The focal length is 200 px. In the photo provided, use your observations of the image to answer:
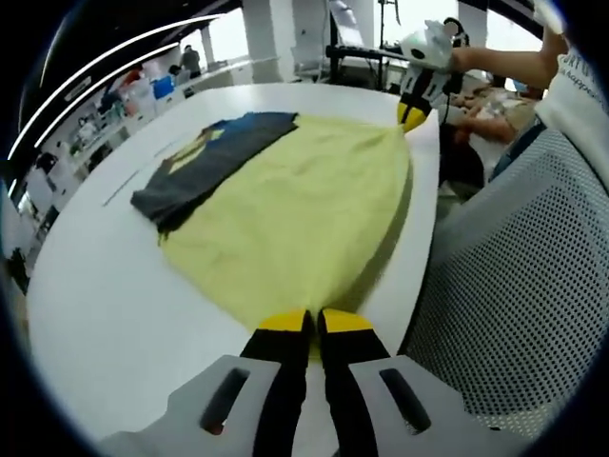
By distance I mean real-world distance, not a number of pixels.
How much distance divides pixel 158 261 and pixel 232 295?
0.116m

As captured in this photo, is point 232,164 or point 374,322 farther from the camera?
point 232,164

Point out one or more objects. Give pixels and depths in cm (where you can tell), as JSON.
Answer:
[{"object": "pale yellow garment", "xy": [295, 205], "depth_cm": 21.7}, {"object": "white table", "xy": [105, 305]}]

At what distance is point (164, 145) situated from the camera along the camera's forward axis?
40.5 cm

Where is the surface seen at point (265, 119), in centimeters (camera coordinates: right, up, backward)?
(-10.1, 22.0, -37.4)

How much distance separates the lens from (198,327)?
0.456 ft

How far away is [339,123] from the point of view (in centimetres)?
34.4

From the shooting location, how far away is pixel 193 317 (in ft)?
0.472

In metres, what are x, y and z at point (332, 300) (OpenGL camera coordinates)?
(0.014, -0.054, -0.137)

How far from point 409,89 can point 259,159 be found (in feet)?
0.884

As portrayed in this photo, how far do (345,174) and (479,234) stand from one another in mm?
168

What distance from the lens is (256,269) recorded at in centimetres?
17.1

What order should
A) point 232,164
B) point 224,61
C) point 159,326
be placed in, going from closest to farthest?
point 159,326
point 232,164
point 224,61

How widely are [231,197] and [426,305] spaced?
24.2 centimetres

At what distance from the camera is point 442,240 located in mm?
186

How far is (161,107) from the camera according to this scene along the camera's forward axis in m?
1.475

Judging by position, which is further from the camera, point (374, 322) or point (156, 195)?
point (156, 195)

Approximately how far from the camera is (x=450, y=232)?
17.9cm
